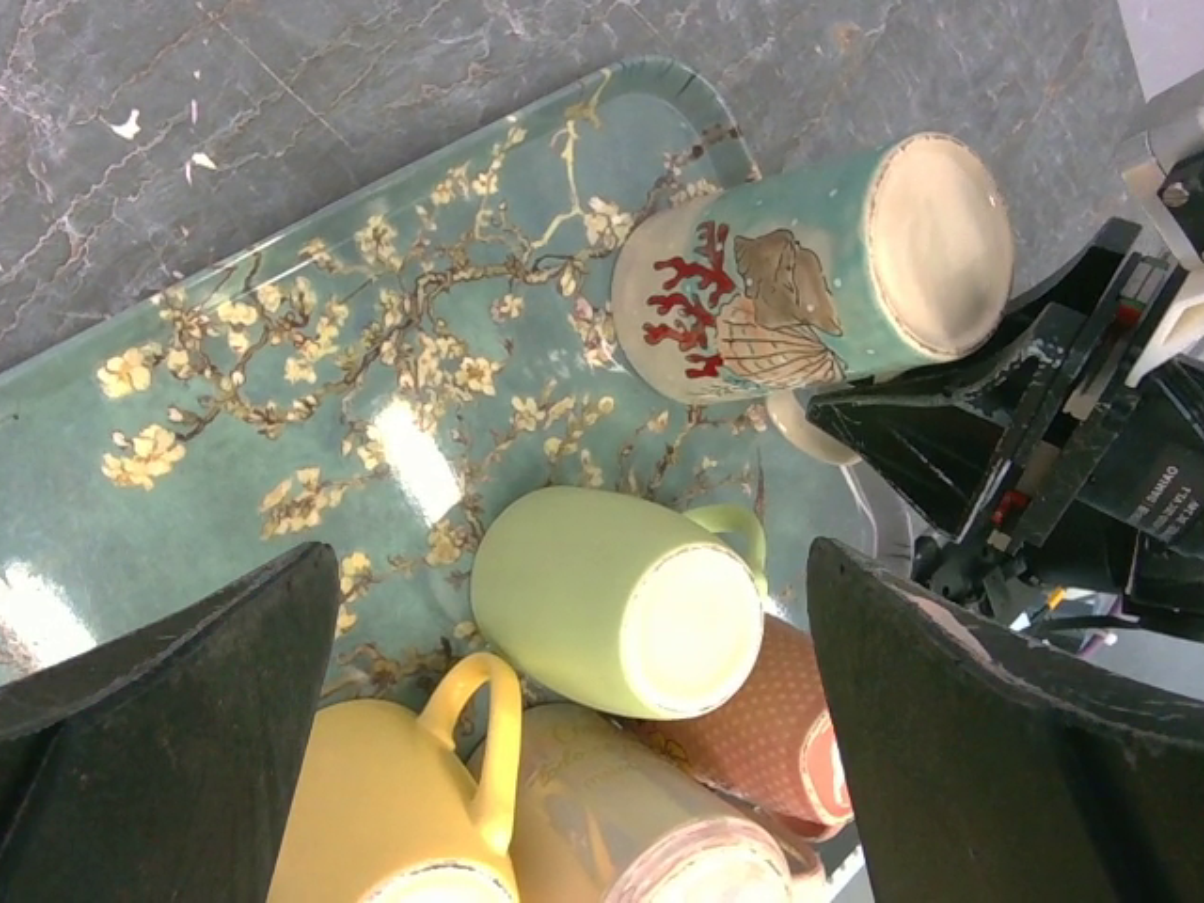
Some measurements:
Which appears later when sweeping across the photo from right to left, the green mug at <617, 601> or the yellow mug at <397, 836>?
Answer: the yellow mug
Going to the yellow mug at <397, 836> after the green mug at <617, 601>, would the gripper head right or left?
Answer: left
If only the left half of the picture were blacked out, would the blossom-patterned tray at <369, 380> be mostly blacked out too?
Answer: yes
